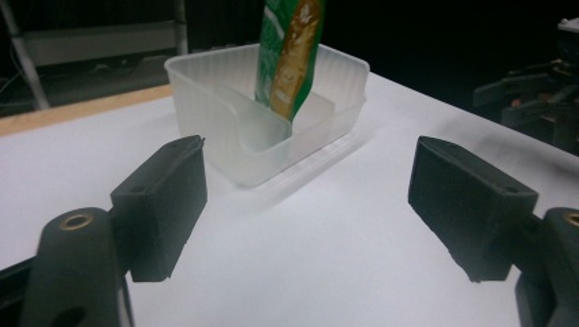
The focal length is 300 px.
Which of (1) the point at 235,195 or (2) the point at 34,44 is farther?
(2) the point at 34,44

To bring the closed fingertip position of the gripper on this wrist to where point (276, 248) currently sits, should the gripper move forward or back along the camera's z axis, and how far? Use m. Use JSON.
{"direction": "forward", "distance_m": 0.145}

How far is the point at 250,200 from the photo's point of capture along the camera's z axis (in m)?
0.293

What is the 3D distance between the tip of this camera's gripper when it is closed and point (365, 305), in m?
0.169

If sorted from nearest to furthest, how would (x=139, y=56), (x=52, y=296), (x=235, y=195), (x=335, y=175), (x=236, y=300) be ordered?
(x=52, y=296), (x=236, y=300), (x=235, y=195), (x=335, y=175), (x=139, y=56)

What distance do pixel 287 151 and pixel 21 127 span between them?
1.026 feet

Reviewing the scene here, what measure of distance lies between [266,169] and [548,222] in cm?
25.1

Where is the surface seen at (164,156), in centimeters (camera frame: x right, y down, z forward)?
(-3.5, -0.2, 8.4)

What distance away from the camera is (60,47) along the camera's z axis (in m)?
1.343

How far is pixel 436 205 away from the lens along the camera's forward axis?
0.305 ft

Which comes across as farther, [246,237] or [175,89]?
[175,89]

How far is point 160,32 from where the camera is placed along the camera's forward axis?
1631 mm

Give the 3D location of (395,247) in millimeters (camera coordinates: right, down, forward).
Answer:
(97, 77, 272)

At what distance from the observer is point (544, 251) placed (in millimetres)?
63

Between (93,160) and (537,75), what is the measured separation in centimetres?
54.4

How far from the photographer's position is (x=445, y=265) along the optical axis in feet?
0.865

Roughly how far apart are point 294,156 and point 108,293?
0.289 m

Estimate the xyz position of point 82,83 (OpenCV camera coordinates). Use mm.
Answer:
(-1224, -474, 1738)

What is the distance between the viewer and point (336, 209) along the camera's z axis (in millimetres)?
301

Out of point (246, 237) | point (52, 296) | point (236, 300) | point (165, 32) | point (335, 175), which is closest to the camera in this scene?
point (52, 296)

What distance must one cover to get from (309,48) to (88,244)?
251 millimetres

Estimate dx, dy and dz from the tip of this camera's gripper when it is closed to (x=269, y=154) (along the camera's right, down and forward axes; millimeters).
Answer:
(-24, -4, 183)

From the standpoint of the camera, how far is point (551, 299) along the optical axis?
0.062 m

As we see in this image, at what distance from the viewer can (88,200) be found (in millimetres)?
263

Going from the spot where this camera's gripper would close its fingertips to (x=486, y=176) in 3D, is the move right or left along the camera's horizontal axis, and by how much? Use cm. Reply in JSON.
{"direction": "right", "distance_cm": 4.7}

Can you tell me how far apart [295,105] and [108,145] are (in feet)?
0.703

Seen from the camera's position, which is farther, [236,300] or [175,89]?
[175,89]
